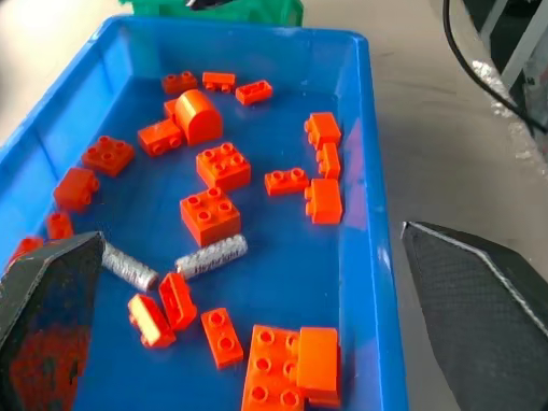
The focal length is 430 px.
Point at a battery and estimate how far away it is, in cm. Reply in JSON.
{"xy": [226, 251], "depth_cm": 26.0}
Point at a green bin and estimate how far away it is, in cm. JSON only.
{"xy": [276, 5], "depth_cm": 43.0}
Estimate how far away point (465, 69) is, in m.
0.405
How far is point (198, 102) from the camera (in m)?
0.321
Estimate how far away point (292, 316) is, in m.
0.241
